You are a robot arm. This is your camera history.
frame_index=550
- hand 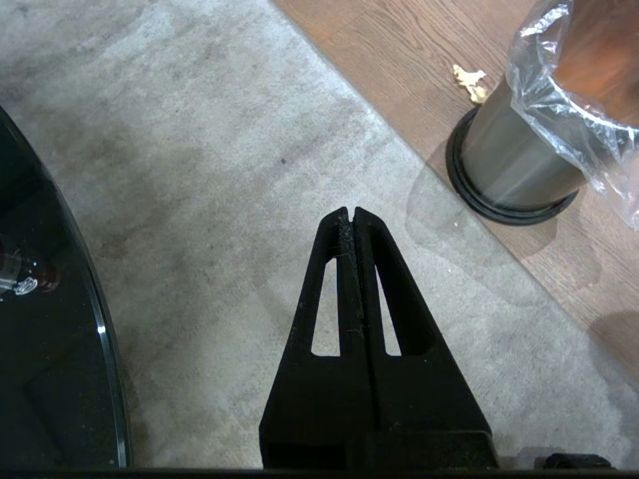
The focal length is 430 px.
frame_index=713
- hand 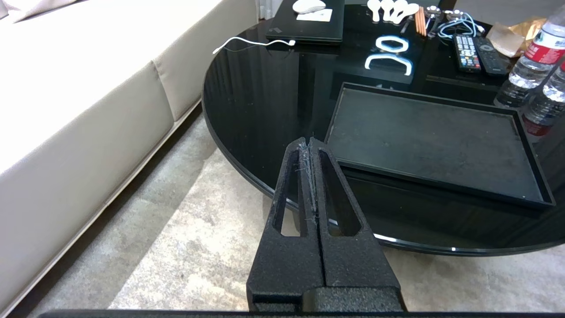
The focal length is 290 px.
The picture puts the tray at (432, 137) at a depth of 538 mm.
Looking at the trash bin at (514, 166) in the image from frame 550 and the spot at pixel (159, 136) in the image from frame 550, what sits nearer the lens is the trash bin at (514, 166) in the image from frame 550.
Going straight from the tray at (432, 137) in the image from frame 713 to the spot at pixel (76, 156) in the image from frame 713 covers 816 mm.
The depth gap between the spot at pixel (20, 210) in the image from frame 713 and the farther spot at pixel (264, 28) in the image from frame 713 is 300 mm.
